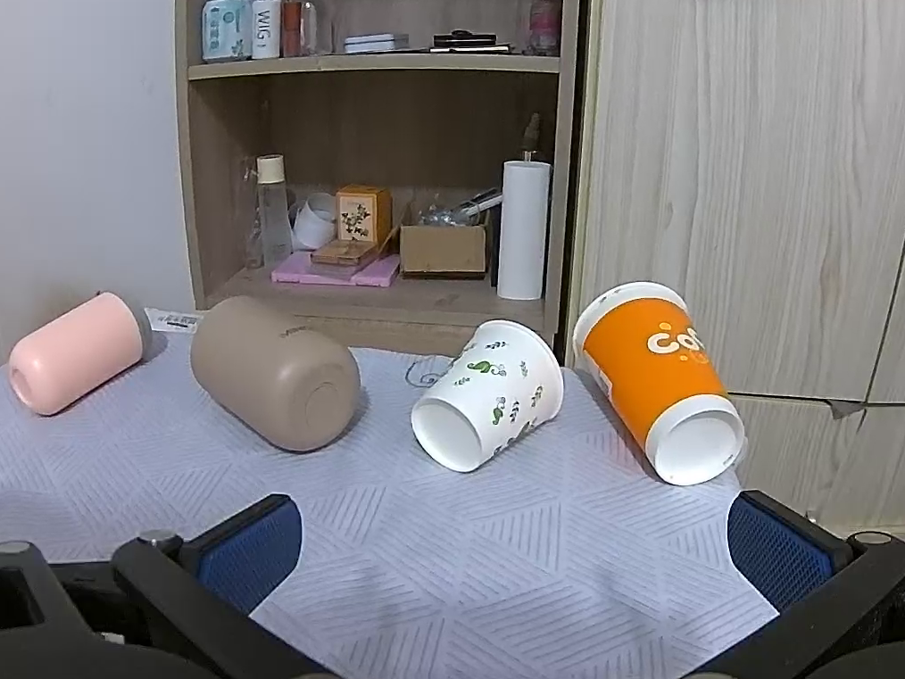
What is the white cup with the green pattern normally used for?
Holding drinks

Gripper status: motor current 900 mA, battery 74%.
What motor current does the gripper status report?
900 mA

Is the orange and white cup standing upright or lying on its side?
It is lying on its side.

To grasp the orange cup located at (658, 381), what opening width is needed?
around 6.9 cm

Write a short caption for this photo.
Cups and rounded containers lying on a patterned cloth

